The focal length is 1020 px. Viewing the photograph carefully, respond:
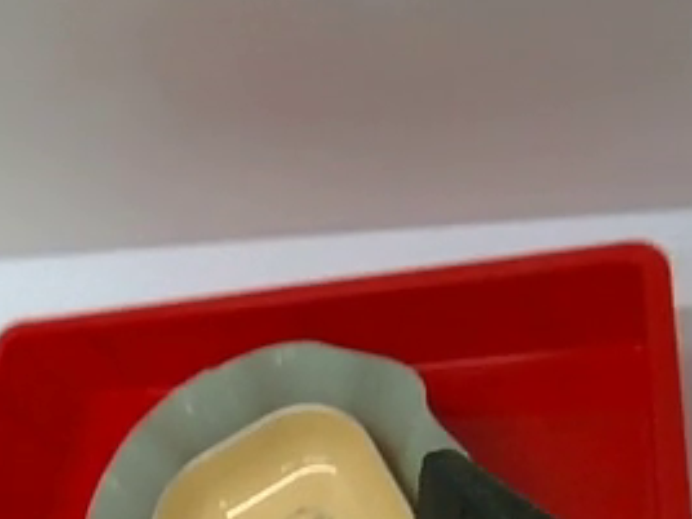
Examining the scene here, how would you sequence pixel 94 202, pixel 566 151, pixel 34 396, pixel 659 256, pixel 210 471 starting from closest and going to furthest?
pixel 659 256 < pixel 210 471 < pixel 566 151 < pixel 34 396 < pixel 94 202

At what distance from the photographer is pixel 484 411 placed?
2.001 feet

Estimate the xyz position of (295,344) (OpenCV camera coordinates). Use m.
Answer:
(-0.030, 0.050, 0.598)

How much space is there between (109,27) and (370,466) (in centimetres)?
30.4

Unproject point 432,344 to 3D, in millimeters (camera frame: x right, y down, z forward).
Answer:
(51, 52, 625)

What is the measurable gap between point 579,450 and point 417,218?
207 mm

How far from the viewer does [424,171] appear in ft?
2.20

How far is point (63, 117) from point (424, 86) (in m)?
0.25

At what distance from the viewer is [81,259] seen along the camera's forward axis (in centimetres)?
81.8

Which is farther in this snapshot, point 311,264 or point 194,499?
point 311,264

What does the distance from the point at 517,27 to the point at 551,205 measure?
0.15 m

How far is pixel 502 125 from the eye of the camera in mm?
626

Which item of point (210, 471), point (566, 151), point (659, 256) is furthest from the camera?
point (566, 151)

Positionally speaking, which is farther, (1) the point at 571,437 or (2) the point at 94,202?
(2) the point at 94,202

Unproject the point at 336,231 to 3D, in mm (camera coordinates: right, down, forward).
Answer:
(-8, -20, 739)

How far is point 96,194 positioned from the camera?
755mm

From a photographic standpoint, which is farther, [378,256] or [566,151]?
[378,256]

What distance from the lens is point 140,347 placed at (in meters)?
0.66

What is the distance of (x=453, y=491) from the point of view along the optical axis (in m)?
0.13

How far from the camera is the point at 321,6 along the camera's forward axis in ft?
1.89

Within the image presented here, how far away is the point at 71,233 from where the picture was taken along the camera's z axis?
0.80m

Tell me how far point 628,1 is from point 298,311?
0.805 feet

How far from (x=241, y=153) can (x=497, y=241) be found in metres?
0.18
